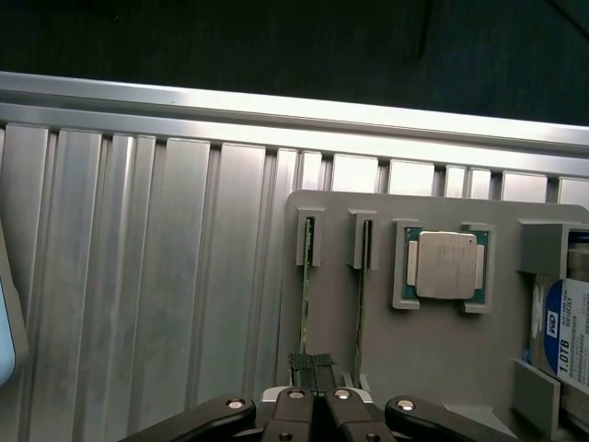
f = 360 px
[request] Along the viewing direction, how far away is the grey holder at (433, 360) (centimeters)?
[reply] 24.5 cm
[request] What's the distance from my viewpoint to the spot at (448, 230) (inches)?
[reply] 9.7 in
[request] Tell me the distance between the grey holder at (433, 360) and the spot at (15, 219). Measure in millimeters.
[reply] 311 mm
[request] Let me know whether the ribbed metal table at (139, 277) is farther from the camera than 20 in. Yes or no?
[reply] No
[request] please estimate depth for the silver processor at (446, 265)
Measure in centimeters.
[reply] 23.1 cm
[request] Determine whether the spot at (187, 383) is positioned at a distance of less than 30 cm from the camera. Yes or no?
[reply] Yes
